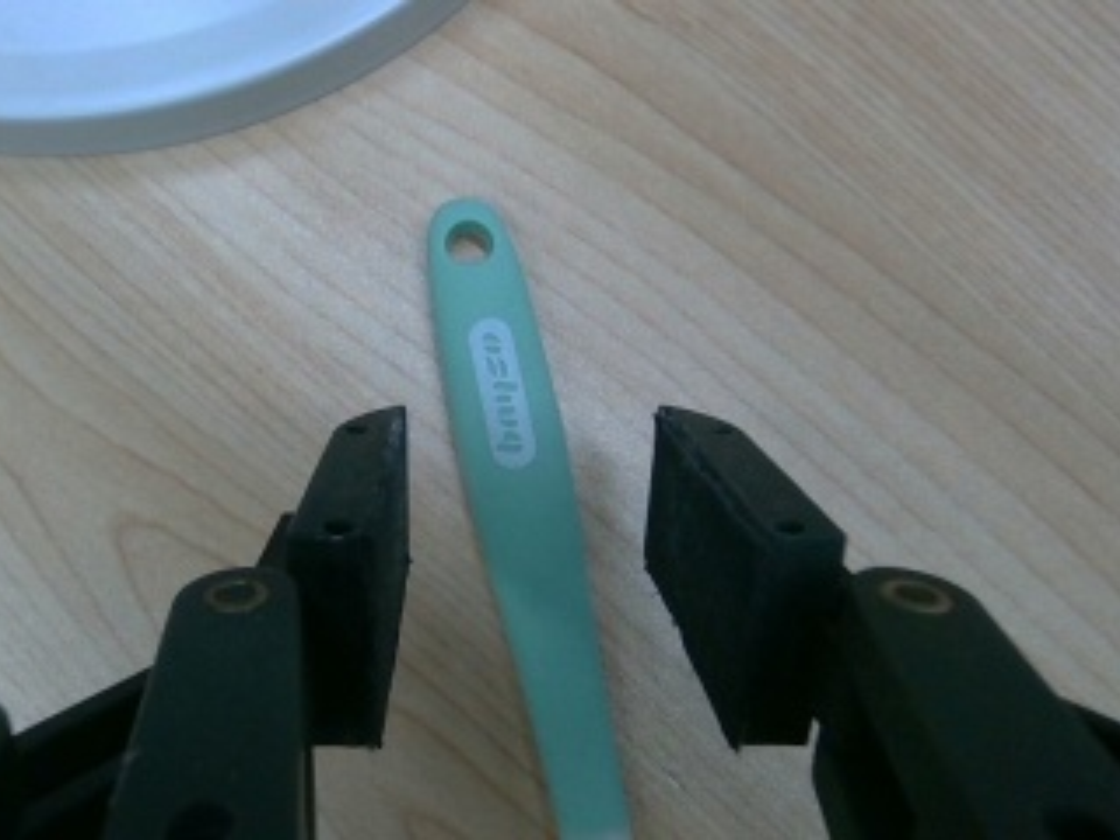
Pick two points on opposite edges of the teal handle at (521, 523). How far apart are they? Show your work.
Physical size ≈ 1.7 cm
Opposite edges: (476, 534), (579, 511)
Size in pixels = √((579 − 476)² + (534 − 511)²) = 106 px
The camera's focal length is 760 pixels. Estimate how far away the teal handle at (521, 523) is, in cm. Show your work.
Distance = focal length × physical size / size in pixels = 760 × 1.7 / 106 = 12.2 cm
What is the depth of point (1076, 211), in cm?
13.7
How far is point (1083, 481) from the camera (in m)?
0.132
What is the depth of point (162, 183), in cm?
13.3
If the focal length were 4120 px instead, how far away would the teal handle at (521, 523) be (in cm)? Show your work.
Distance = focal length × physical size / size in pixels = 4120 × 1.7 / 106 = 66.1 cm
